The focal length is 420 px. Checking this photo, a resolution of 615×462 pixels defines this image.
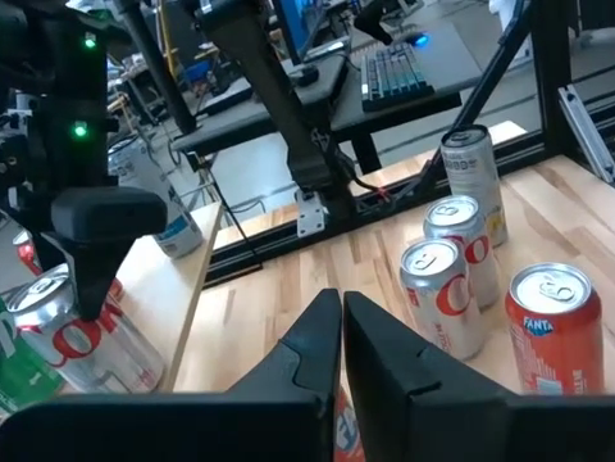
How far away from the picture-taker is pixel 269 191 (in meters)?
2.962

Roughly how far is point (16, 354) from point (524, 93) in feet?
9.761

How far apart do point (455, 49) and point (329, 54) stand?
375 millimetres

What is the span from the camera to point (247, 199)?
3.008 meters

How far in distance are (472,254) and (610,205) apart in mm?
244

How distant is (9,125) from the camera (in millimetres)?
271

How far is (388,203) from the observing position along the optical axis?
2.276ft

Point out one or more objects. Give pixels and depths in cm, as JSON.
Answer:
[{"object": "light board", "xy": [178, 289], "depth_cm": 47.9}]

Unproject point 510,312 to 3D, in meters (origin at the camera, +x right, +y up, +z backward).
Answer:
(0.160, -0.064, -0.327)

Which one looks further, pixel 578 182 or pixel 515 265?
pixel 578 182

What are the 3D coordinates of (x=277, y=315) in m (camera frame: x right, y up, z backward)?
(-0.044, -0.123, -0.606)

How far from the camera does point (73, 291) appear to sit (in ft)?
0.966

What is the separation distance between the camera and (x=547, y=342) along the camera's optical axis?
0.307 metres

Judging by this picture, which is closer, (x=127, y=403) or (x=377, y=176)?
(x=127, y=403)

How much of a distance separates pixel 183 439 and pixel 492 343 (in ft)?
1.506

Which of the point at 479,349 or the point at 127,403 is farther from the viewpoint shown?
the point at 479,349

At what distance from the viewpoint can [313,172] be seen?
0.646 meters

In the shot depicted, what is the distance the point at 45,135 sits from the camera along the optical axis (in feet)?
0.888
